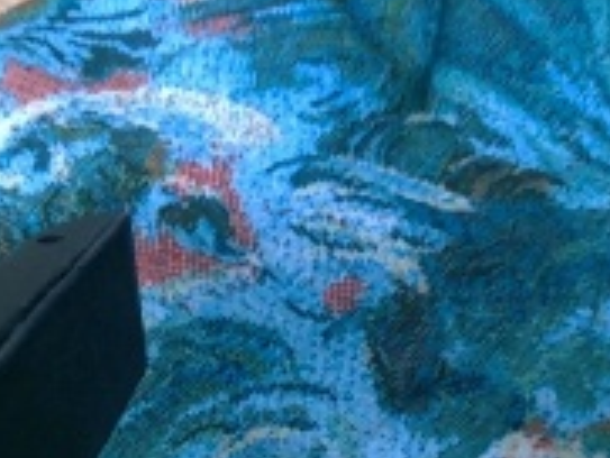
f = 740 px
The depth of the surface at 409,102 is 126 millimetres.
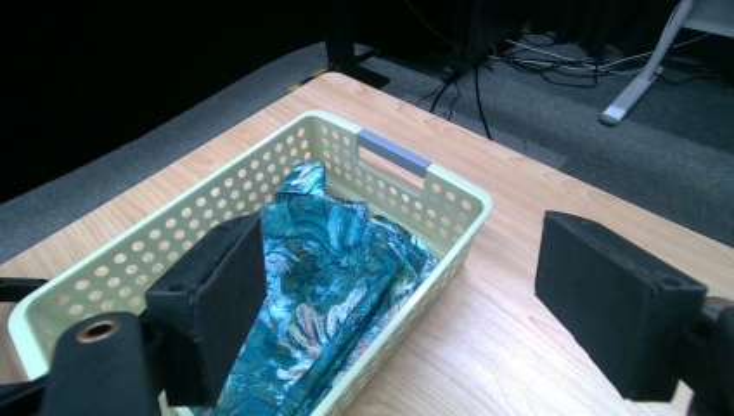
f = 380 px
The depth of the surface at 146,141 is 1478 millimetres.
